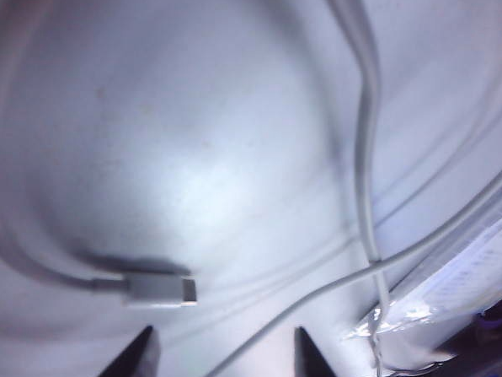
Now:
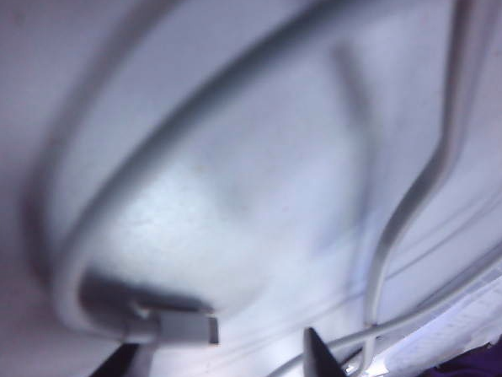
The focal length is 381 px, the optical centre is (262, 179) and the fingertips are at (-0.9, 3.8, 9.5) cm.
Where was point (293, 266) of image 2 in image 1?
[274, 207]
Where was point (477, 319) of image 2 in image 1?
out of view
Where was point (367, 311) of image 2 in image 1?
[368, 250]
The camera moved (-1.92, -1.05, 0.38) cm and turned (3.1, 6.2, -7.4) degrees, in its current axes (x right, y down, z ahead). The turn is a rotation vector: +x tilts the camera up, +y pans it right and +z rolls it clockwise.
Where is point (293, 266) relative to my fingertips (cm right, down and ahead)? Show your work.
Same point in image 1: (274, 207)
Lens distortion: small
With the camera's turn undone = (274, 207) rotated by (-3.1, -6.2, 7.4) degrees = (228, 227)
Disparity in x = 228 - 293 = -65 px
Pixels from centre = 228 - 262 = -34 px
Depth = (focal length * move right - pixels from centre * move ahead) / disparity = (381 * (-1.92) - (-34) * 0.38) / (-65) = (-731.52 - (-12.92)) / (-65) = -718.6 / (-65) = 11.1 cm
Right of the camera = (x - centre x) * depth / focal length = (293 - 262) * 11.1 / 381 = 0.9 cm
Down from the camera = (y - centre y) * depth / focal length = (266 - 179) * 11.1 / 381 = 2.5 cm
From the fingertips = (right, down, depth) - fingertips = (0.9, 2.5, 11.1) - (-0.9, 3.8, 9.5) = (1.8, -1.3, 1.6) cm
Between the fingers? no
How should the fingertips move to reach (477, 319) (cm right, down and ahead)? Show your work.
Same point in image 1: out of view, so can't triangulate
Estimated depth ≈ 23.8 cm
Right of the camera ≈ 13.3 cm
Down from the camera ≈ 8.6 cm
From the fingertips = (right, down, depth) - fingertips = (13.3, 8.6, 23.8) - (-0.9, 3.8, 9.5) = (14.2, 4.8, 14.3) cm
Between the fingers? no
